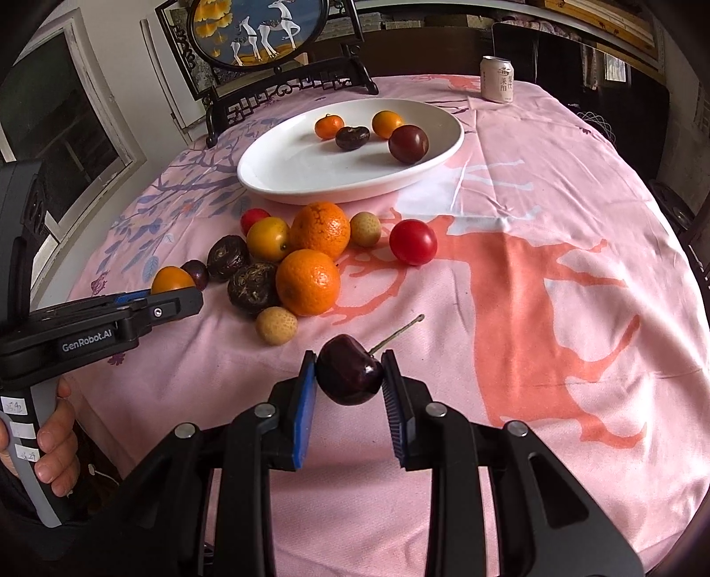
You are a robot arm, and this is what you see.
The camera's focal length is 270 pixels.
Find the distance between the pink cloth at (533, 267) and the camera. Measure in metres. Answer in a sentence.

The pink cloth at (533, 267) is at a depth of 0.155 m.

How far into the scene is the dark cherry at (348, 375), counting from the camera (metres)? Answer in a sentence.

The dark cherry at (348, 375) lies at roughly 0.104 m from the camera.

how far away is the drink can at (496, 80) from the camera in this shot
Measure in metres. Answer in a sentence.

The camera is separated from the drink can at (496, 80) by 0.324 m.

